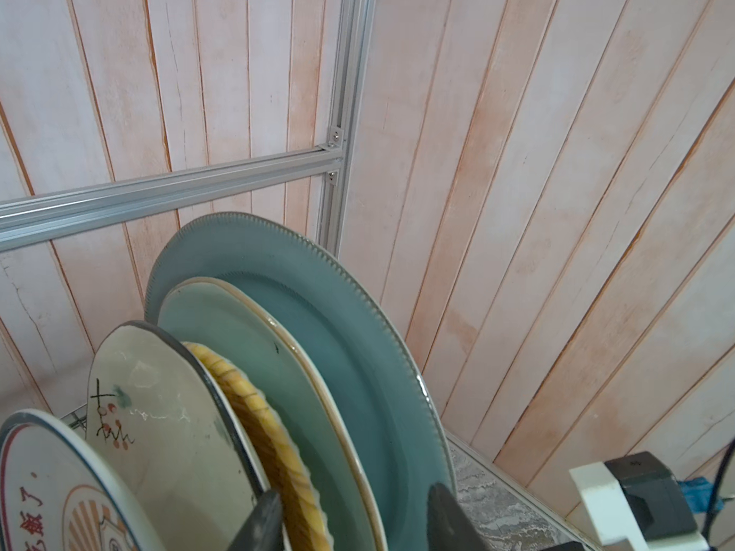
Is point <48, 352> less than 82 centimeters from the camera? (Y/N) Y
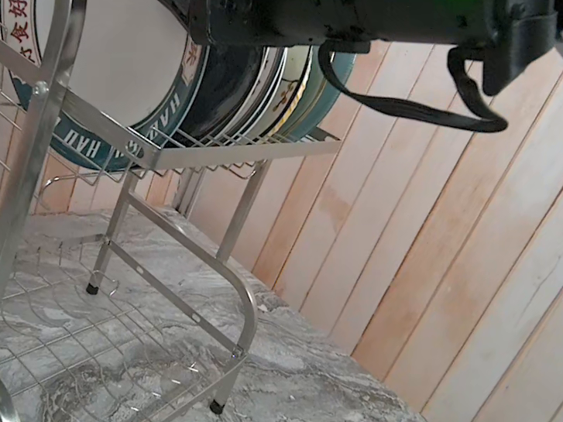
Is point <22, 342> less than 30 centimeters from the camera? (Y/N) N
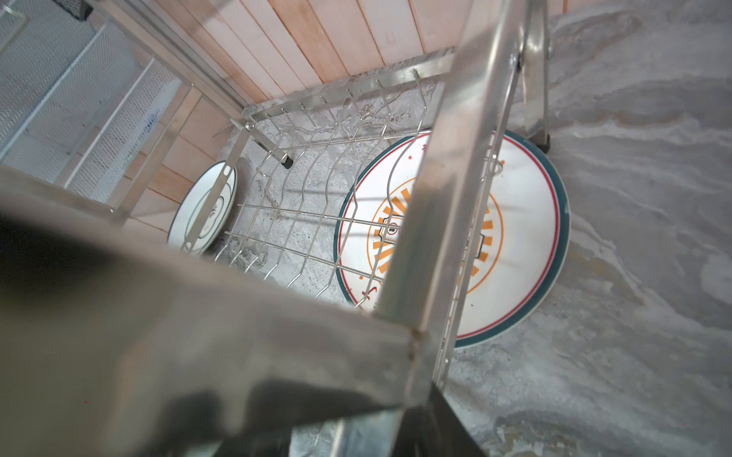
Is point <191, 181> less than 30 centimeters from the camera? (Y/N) N
